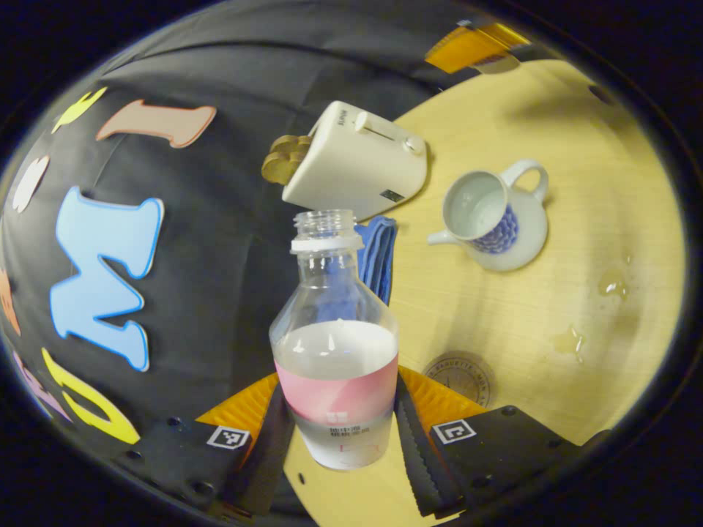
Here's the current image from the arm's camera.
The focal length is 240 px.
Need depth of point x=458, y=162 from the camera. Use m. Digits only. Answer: 0.24
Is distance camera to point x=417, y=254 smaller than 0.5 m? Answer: Yes.
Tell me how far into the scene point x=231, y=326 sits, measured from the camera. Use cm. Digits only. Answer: 35
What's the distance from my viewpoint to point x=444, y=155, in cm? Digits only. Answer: 26
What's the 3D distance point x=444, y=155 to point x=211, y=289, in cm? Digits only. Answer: 42
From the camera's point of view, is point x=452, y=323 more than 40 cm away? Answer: No.
